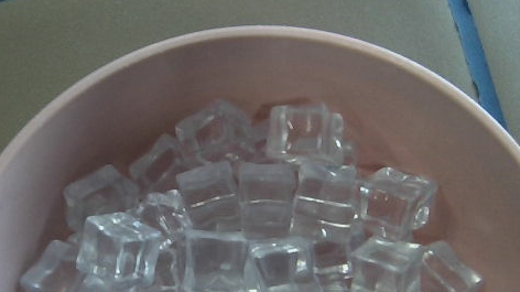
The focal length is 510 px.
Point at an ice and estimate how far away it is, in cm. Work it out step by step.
Position in the image: (104, 191)
Opposite edges: (66, 210), (131, 180)
Size in the image = √((131 - 66)² + (210 - 180)²) = 72 px
Physical size ≈ 2.9 cm
Distance from the camera = focal length × physical size / size in the image = 510 × 2.9 / 72 = 20.5 cm
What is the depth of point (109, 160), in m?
0.207
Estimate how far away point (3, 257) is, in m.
0.179
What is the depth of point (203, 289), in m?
0.192
